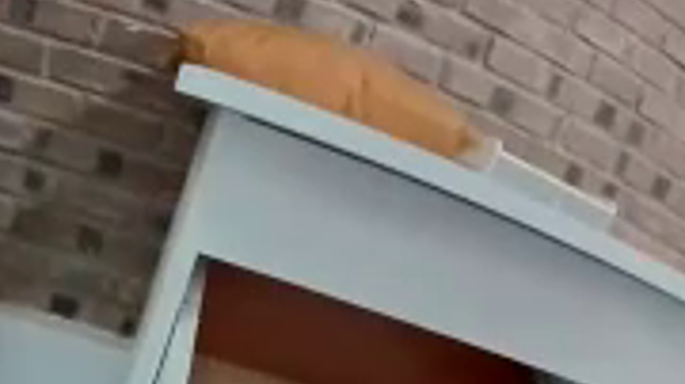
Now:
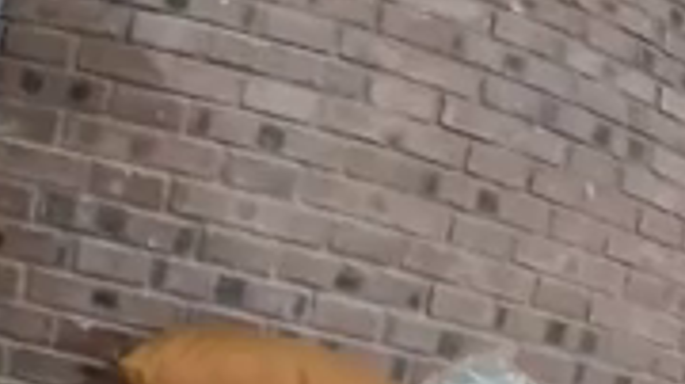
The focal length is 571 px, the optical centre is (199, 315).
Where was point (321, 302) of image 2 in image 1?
[380, 33]
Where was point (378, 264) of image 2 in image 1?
[441, 5]
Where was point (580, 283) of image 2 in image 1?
[635, 71]
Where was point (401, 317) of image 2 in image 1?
[458, 63]
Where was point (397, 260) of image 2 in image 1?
[461, 5]
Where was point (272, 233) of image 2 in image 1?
out of view
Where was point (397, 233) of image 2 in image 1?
out of view
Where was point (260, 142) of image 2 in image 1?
out of view
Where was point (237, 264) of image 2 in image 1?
out of view
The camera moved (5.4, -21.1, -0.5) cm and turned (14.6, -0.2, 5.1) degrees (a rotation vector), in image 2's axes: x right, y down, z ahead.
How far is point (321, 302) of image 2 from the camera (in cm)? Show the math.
Same point in image 1: (380, 33)
Lens distortion: too large to triangulate
Depth by eye ≈ 86.6 cm
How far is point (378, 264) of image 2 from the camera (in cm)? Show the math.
Same point in image 1: (441, 5)
Lens distortion: too large to triangulate
Depth by eye ≈ 86.5 cm
